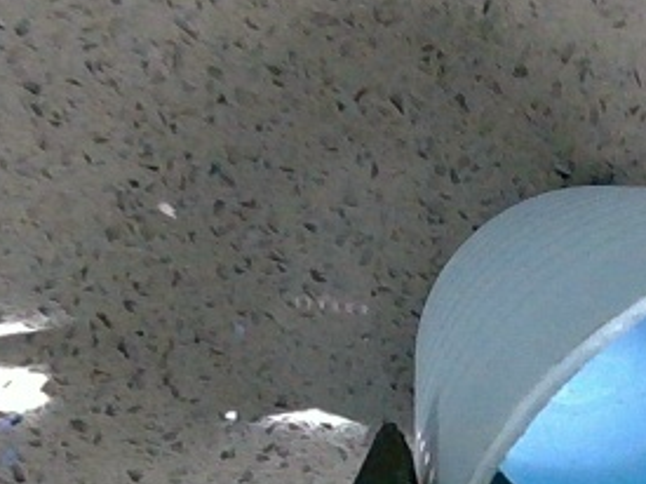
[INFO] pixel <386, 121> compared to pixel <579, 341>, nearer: pixel <579, 341>
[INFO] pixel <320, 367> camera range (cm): 17
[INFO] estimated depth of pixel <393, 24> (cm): 17
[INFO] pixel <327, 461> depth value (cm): 17
